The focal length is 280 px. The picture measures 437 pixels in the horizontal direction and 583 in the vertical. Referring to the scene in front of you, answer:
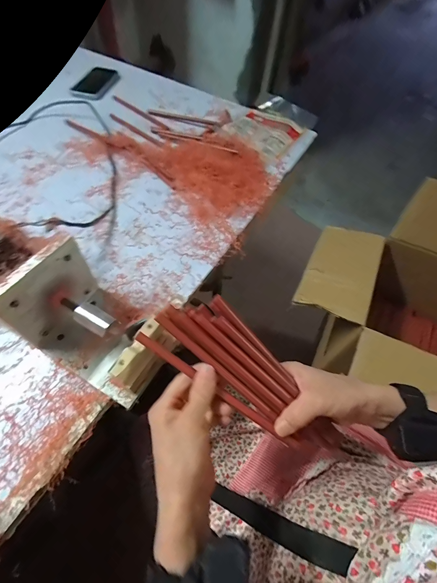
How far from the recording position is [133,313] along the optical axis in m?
0.403

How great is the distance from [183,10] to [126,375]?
5.574 ft

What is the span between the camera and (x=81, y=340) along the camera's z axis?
1.224 ft

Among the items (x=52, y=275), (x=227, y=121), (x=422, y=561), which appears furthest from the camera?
(x=227, y=121)

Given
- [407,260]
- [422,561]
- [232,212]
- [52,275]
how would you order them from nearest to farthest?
[422,561] → [52,275] → [232,212] → [407,260]

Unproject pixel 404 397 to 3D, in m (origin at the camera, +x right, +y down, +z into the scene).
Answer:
(0.199, 0.113, 0.301)

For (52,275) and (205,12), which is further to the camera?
(205,12)

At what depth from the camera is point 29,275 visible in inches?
11.91

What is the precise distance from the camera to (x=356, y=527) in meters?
0.278

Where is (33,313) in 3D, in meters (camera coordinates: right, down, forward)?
(-0.216, 0.026, 0.328)

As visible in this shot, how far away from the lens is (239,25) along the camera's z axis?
125.8 cm

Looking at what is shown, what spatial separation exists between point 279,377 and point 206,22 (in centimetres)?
168.1

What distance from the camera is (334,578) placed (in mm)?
253

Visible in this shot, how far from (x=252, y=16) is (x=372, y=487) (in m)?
1.646

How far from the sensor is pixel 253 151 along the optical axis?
2.052 feet

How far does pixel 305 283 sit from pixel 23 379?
0.501m

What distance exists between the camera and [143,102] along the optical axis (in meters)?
0.732

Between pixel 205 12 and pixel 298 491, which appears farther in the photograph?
pixel 205 12

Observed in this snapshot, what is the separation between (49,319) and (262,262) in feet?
3.977

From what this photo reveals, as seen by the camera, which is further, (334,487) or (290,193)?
(290,193)

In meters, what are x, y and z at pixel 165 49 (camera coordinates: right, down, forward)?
(-0.275, -1.252, 1.455)

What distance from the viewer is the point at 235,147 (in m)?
0.610

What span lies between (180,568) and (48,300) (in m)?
0.296
